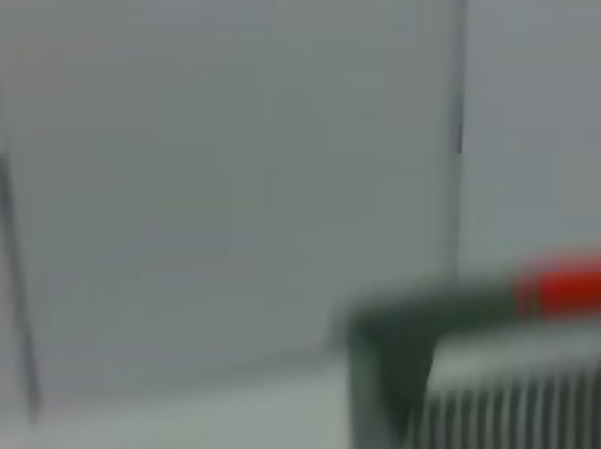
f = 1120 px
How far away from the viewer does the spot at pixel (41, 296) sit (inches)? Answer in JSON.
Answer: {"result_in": 33.7}
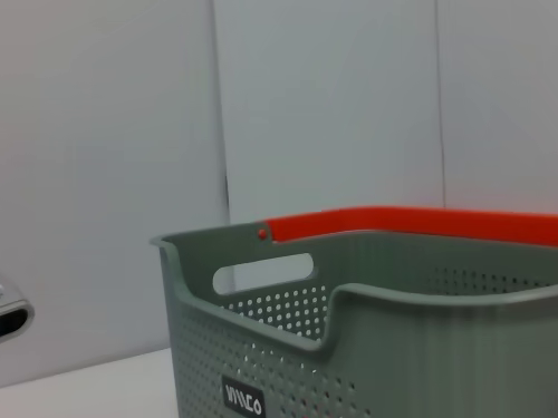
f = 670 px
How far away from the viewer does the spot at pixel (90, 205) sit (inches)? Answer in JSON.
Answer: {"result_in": 34.1}
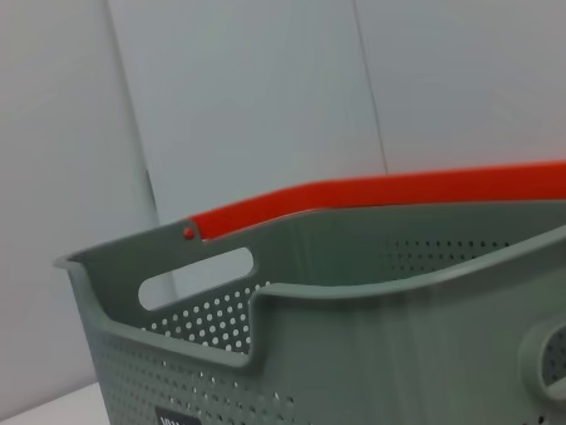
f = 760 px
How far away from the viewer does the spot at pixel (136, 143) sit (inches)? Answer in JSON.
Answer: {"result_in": 36.8}
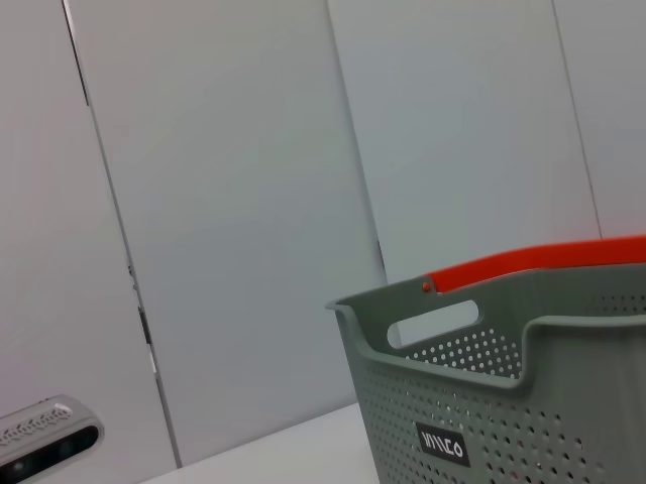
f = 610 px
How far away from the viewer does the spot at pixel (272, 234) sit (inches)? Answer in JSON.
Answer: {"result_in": 34.7}
